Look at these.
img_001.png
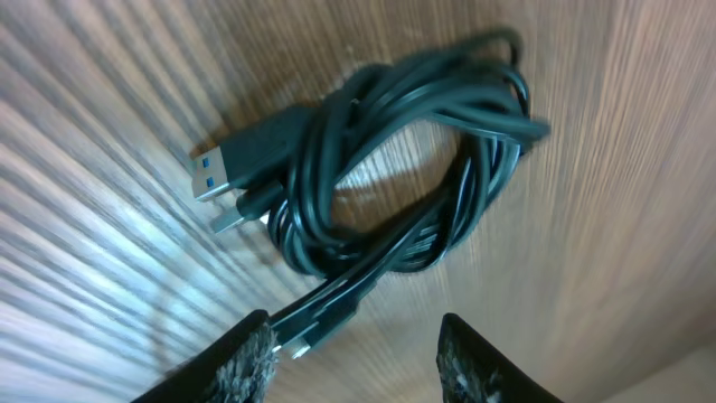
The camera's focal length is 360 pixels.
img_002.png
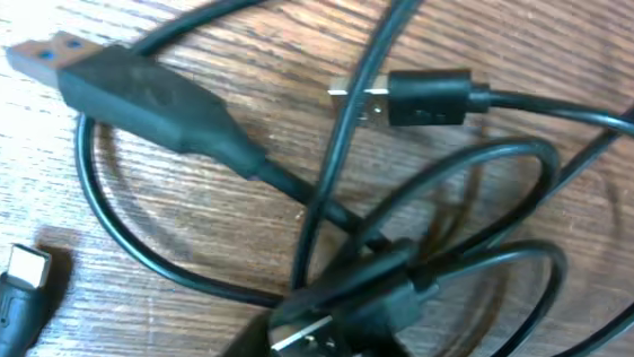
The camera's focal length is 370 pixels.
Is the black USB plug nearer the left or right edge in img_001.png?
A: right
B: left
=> B
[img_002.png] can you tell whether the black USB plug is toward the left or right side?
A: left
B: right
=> A
